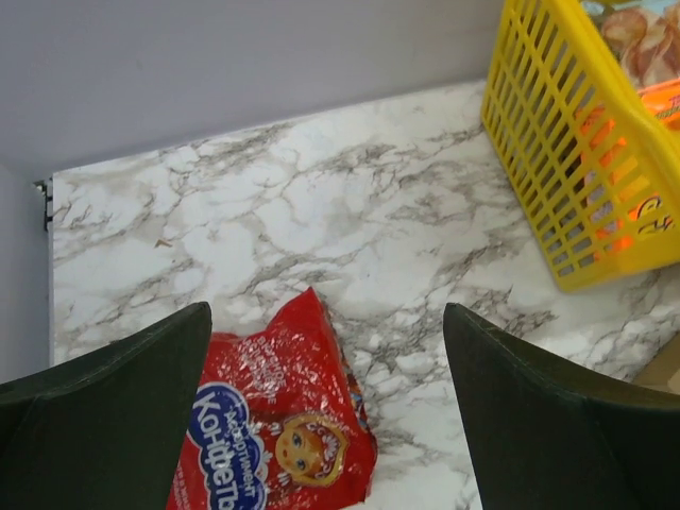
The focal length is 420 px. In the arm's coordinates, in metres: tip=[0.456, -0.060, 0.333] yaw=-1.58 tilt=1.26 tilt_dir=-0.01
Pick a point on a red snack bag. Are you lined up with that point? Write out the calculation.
Red snack bag: at (281, 436)
Going straight down, the gripper lands at: (341, 384)
Gap right in the picture ≈ -0.054 m
Gap up in the picture ≈ -0.045 m
Picture right, in the arm's axes = (cos(yaw), sin(yaw)) = (cos(-1.58), sin(-1.58)) = (-0.009, -1.000)
Picture up, in the arm's axes = (-sin(yaw), cos(yaw)) = (1.000, -0.009)
Move = gap right · picture right + gap up · picture up = -0.054 · (-0.009, -1.000) + (-0.045) · (1.000, -0.009) = (-0.045, 0.054) m
New position = tip + move = (0.456, -0.060) + (-0.045, 0.054) = (0.411, -0.006) m
Distance to move = √((-0.045)² + 0.054²) = 0.070 m
Lined up (within 0.02 m)? 0.070 ≥ 0.02, so no
